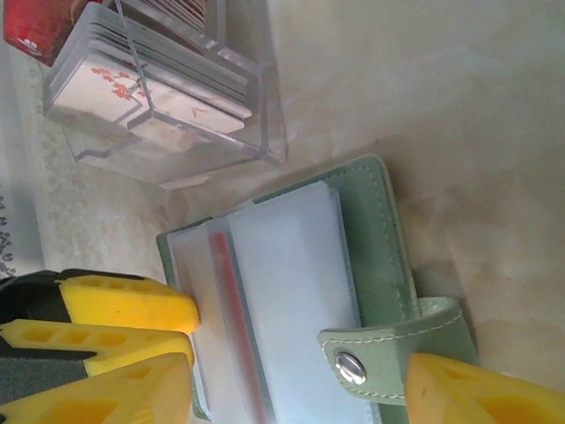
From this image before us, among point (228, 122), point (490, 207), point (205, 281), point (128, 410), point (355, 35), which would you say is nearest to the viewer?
point (128, 410)

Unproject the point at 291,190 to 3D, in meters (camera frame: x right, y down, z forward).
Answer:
(0.003, -0.007, 0.138)

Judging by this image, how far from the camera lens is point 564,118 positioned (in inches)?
2.97

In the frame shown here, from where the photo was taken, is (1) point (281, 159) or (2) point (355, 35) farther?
(1) point (281, 159)

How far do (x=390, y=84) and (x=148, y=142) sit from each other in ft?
0.322

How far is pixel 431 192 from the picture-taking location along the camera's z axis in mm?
100

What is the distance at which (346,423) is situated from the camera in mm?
116

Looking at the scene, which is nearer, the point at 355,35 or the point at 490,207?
the point at 490,207

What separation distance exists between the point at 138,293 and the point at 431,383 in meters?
0.146

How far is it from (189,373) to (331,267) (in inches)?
1.85

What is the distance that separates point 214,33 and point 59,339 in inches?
4.54

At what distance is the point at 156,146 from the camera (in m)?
0.161

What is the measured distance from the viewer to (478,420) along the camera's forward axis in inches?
2.37

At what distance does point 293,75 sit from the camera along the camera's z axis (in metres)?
0.135

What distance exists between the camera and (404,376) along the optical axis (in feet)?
0.300

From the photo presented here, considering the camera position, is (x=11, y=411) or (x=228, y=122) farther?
(x=228, y=122)

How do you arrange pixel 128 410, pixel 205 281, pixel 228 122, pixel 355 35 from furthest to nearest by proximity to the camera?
pixel 205 281 → pixel 228 122 → pixel 355 35 → pixel 128 410

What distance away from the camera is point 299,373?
0.132m

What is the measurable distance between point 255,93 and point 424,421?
11.1 cm

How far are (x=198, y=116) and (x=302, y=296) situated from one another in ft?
0.230

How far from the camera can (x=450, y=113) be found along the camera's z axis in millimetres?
94

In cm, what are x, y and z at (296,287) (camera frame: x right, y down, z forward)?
(0.4, 2.4, 12.7)

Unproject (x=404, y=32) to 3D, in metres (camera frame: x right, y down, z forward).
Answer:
(0.031, -0.045, 0.100)
